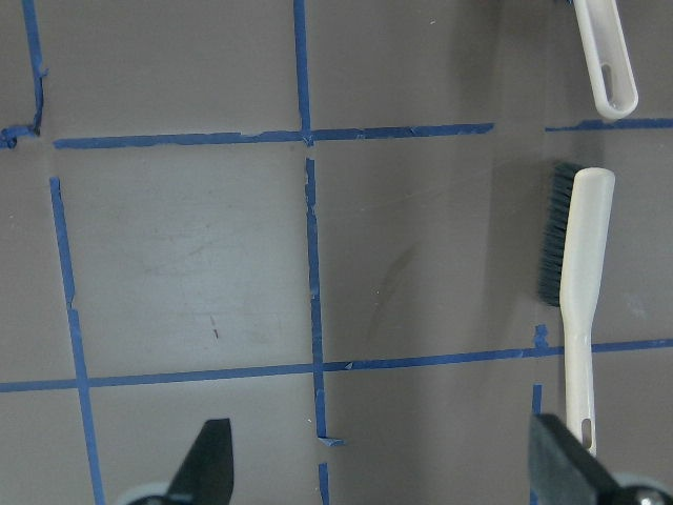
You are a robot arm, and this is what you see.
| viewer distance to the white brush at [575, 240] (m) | 0.455 |
